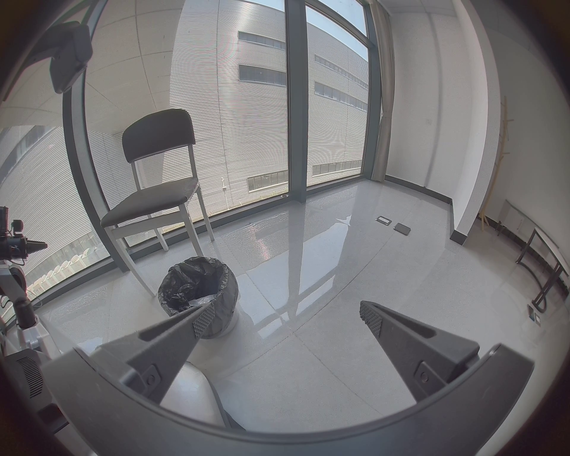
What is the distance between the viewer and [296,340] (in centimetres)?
49.2

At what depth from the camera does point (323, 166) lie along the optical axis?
5.432 ft

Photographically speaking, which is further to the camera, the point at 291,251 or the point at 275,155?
the point at 275,155

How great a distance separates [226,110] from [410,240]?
1.570 meters

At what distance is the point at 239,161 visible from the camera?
3.551 ft

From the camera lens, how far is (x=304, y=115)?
1019 millimetres

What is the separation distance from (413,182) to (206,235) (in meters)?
2.732

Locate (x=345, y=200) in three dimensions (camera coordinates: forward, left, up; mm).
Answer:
(1469, -613, 291)

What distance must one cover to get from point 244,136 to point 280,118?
1.139ft

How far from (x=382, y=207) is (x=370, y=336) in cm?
124.2

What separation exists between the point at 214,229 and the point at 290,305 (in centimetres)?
79.9

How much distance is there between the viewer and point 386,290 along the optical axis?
623 mm

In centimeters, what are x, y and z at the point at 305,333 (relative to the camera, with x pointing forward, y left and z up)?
(51.2, -8.0, -39.6)

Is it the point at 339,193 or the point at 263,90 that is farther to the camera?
the point at 339,193

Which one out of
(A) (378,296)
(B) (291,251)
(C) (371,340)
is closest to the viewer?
(C) (371,340)

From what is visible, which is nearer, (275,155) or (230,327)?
(230,327)

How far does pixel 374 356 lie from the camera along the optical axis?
1.322ft

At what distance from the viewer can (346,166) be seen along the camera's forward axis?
1921mm

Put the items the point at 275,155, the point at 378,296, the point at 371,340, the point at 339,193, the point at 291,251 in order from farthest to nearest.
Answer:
1. the point at 339,193
2. the point at 275,155
3. the point at 291,251
4. the point at 378,296
5. the point at 371,340

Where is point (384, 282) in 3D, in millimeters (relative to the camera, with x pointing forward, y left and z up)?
(659, -498, -264)

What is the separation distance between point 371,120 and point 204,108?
2.161 metres

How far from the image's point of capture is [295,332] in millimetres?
517

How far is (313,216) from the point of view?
1.211 m
